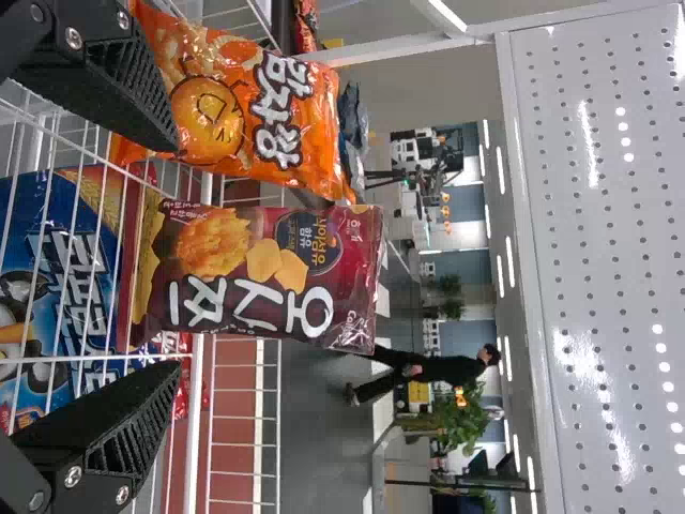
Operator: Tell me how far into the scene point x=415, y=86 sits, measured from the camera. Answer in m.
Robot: About 2.192 metres
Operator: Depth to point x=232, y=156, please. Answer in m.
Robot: About 0.414 metres
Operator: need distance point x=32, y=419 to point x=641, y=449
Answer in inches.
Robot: About 20.9 inches
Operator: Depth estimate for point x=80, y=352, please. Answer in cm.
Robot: About 38.3 centimetres
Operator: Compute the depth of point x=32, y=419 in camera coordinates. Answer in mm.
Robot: About 374 millimetres
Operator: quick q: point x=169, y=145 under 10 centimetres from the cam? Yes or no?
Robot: No
